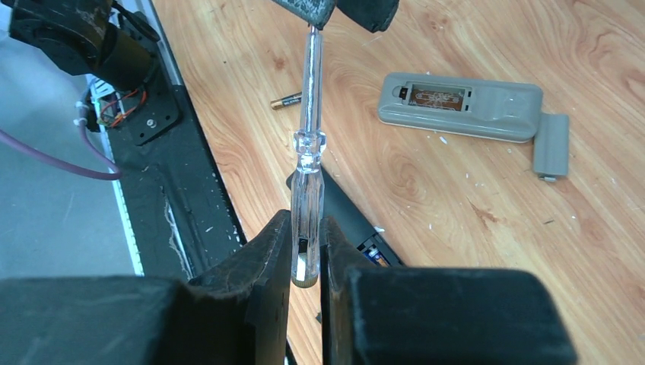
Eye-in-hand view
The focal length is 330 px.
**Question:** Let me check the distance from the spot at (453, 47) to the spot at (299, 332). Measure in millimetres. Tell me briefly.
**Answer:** Straight-line distance, the spot at (453, 47) to the spot at (299, 332): 303 millimetres.

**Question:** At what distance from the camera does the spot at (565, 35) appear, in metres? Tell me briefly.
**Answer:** The spot at (565, 35) has a depth from the camera of 0.284 metres.

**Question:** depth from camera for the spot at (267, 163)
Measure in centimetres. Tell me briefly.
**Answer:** Seen from the camera, the spot at (267, 163) lies at a depth of 34.3 centimetres.

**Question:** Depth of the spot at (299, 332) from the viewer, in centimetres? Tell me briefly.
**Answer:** In camera coordinates, the spot at (299, 332) has a depth of 29.1 centimetres.

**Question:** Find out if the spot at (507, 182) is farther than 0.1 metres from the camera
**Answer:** Yes.

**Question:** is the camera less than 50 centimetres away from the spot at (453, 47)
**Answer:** Yes.

